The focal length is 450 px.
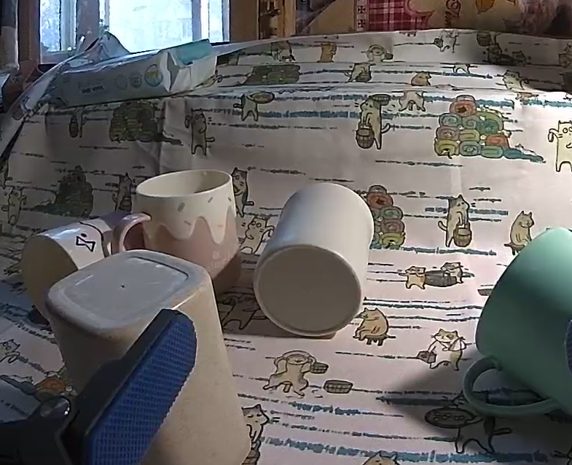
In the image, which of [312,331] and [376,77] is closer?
[312,331]

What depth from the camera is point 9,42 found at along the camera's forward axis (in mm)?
534

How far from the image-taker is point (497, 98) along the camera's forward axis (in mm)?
380

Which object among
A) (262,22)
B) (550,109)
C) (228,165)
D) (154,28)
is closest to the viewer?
(550,109)

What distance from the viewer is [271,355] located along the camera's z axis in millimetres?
292

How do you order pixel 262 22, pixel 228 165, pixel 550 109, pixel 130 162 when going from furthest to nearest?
pixel 262 22
pixel 130 162
pixel 228 165
pixel 550 109

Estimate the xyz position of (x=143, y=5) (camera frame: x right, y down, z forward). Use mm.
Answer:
(-698, -989, 1783)

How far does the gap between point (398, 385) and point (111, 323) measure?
0.172 m

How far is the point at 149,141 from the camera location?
0.515 metres

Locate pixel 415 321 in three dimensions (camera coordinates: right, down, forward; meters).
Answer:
(0.092, 0.066, 0.313)

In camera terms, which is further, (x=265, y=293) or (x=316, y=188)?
(x=316, y=188)

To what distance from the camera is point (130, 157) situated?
526 millimetres

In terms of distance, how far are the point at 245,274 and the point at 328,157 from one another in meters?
0.149

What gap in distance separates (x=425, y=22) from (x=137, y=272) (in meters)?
0.519

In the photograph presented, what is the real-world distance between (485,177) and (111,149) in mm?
439

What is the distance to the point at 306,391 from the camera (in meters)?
0.256

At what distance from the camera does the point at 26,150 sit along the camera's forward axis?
0.560 m

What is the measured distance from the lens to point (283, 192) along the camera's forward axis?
470 mm

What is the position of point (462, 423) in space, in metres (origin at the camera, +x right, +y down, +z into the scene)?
(0.089, 0.105, 0.212)

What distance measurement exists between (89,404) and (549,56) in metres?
0.595

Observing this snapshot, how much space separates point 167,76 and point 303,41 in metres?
0.193

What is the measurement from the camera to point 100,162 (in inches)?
21.22

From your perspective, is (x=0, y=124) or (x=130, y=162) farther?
(x=0, y=124)
